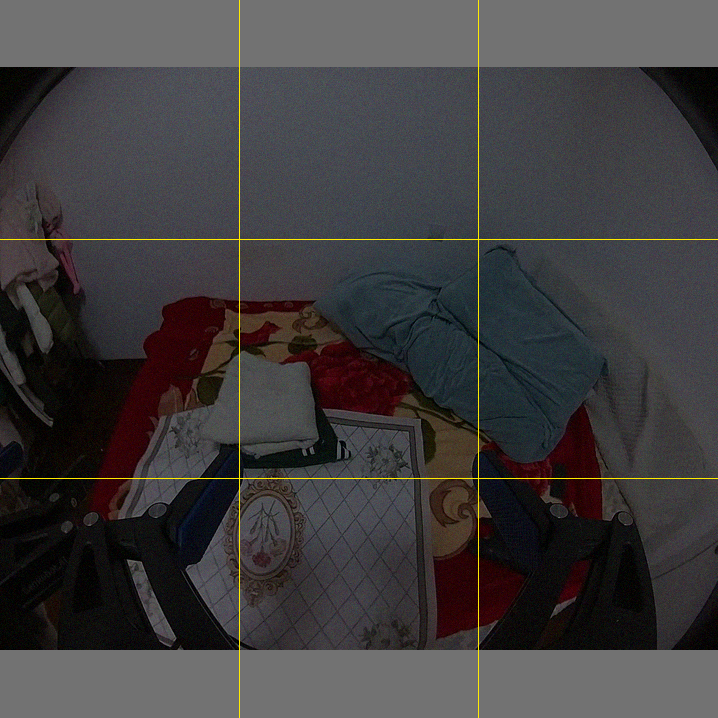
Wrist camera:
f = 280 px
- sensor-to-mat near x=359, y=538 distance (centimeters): 61.6
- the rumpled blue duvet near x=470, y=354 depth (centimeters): 89.8
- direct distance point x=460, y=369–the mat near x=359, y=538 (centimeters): 61.8
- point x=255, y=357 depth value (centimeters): 74.3
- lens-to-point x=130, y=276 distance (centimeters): 96.5
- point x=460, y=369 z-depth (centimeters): 89.4
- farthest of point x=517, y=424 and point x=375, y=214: point x=375, y=214
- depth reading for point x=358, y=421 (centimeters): 85.4
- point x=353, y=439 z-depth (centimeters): 81.1
